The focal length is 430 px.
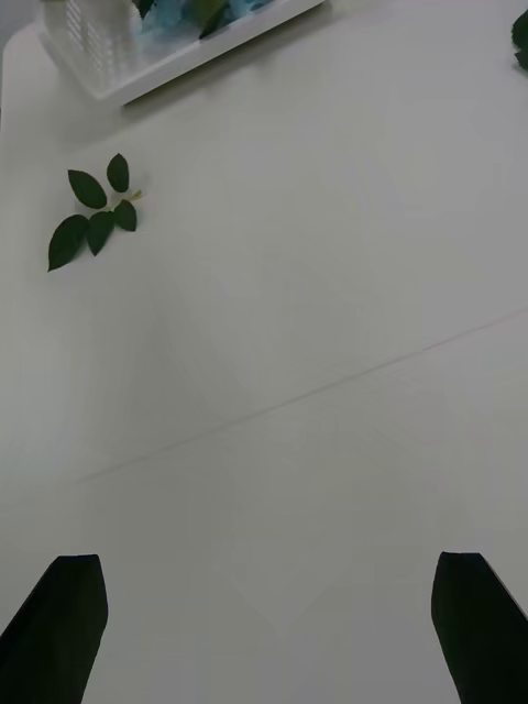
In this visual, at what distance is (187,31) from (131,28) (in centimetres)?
12.0

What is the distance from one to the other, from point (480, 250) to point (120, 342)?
1.091ft

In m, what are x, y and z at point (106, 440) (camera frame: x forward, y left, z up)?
(0.388, 0.137, -0.078)

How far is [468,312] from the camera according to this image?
327mm

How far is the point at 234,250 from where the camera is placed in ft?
1.396

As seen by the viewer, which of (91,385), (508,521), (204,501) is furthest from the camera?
(91,385)

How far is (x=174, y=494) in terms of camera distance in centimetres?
34.6

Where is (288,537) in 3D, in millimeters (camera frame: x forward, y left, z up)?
(306, -22, -131)

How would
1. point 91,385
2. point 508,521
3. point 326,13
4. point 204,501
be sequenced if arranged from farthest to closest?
point 326,13 > point 91,385 > point 204,501 > point 508,521

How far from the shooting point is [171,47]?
597mm

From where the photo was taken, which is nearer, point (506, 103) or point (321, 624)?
point (321, 624)

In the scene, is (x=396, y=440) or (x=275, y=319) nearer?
(x=396, y=440)

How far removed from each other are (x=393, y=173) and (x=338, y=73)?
169 mm

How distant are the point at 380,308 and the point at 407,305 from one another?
21mm

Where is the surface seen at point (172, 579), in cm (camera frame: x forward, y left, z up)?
(32.0, 6.4, -16.8)

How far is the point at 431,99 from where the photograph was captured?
16.56 inches

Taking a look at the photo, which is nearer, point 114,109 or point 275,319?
point 275,319

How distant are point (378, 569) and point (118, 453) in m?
0.230

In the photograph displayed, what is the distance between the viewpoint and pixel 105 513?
0.360m

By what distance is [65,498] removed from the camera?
37.8 centimetres

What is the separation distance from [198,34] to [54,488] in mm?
599

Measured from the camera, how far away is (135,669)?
30.4 centimetres

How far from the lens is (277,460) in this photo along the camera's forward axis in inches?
13.00
